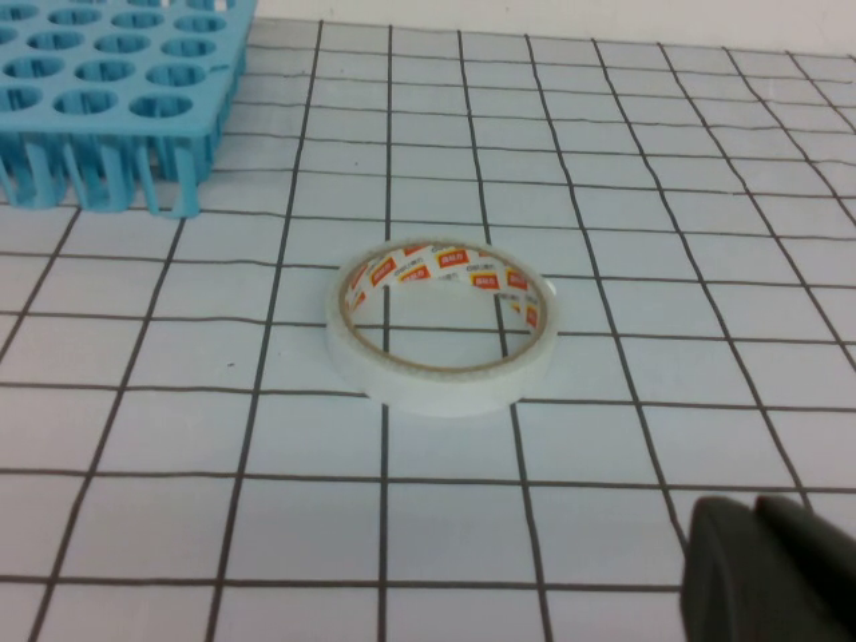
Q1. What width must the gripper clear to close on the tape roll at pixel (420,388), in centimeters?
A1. approx. 8.8 centimeters

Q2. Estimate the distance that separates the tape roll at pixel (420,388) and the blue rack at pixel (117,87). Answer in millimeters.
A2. approx. 200 millimeters

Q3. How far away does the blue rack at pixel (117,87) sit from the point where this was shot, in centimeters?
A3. approx. 36.2 centimeters

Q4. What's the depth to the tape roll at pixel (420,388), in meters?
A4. approx. 0.288 meters

